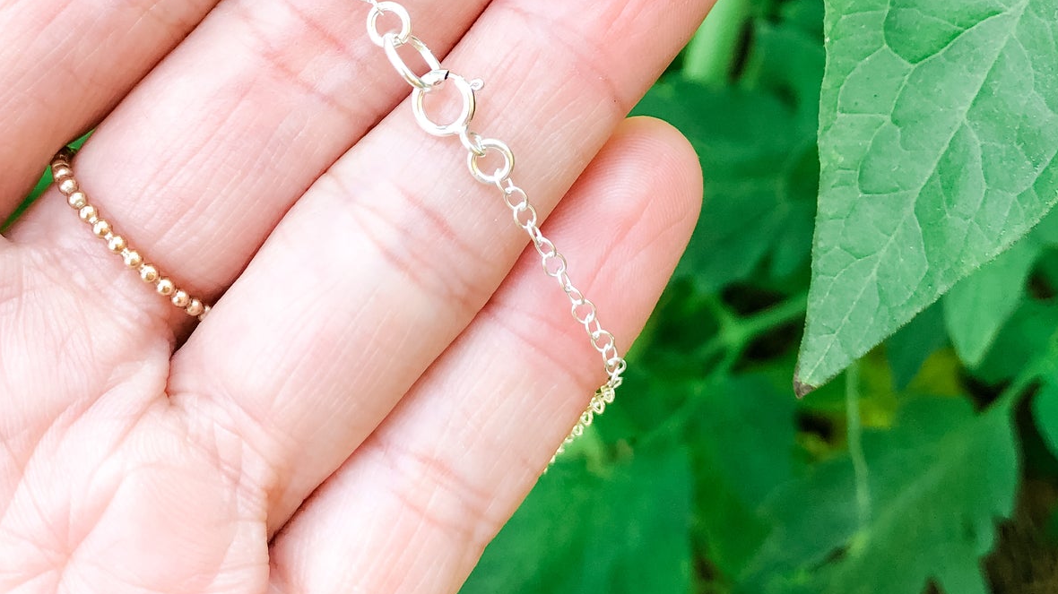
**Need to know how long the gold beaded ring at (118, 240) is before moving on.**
2.0 centimetres

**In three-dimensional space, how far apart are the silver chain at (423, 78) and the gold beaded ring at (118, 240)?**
3.1 centimetres

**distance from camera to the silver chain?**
16.4 centimetres

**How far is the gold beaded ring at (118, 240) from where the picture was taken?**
16.3 centimetres

